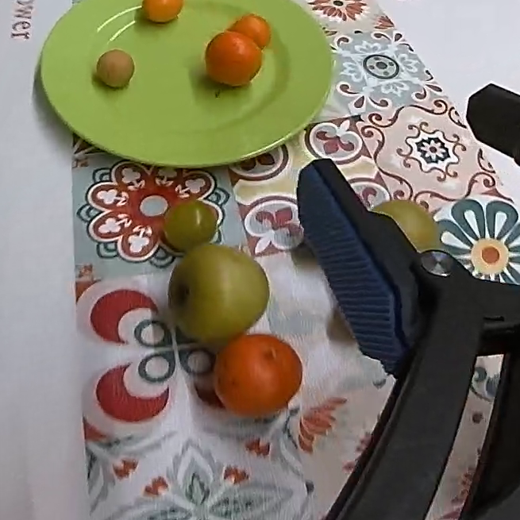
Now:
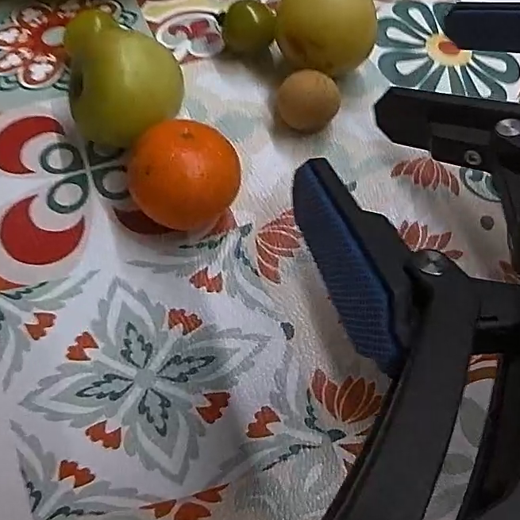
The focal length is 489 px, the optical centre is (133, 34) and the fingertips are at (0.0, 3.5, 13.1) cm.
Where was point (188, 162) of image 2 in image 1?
[266, 380]
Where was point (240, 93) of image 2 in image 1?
[310, 291]
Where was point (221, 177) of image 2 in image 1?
[286, 388]
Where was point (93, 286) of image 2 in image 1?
[170, 444]
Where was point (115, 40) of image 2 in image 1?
[218, 259]
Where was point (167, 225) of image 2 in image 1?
[238, 413]
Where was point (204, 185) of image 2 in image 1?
[274, 396]
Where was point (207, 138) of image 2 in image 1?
[283, 356]
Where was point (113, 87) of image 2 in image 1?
[213, 307]
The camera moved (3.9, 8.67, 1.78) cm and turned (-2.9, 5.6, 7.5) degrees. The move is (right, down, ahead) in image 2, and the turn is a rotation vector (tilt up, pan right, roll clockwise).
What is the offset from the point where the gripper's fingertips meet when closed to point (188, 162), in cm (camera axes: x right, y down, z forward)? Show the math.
Same point in image 1: (266, 380)
Lens distortion: too large to triangulate
Depth by eye ≈ 15.8 cm
Right of the camera ≈ 1.8 cm
Down from the camera ≈ 4.3 cm
Offset = (right, down, depth) - fingertips = (1.8, 4.3, 15.8) - (0.0, 3.5, 13.1) = (1.8, 0.8, 2.7) cm
Between the fingers? no
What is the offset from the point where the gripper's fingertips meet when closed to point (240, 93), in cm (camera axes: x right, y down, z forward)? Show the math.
Same point in image 1: (310, 291)
Lens distortion: too large to triangulate
Depth by eye ≈ 22.2 cm
Right of the camera = (x - centre x) × depth / focal length = (240 - 133) × 22.2 / 489 = 4.9 cm
Down from the camera = (y - centre y) × depth / focal length = (93 - 34) × 22.2 / 489 = 2.7 cm
Offset = (right, down, depth) - fingertips = (4.9, 2.7, 22.2) - (0.0, 3.5, 13.1) = (4.9, -0.8, 9.1) cm
Between the fingers? no
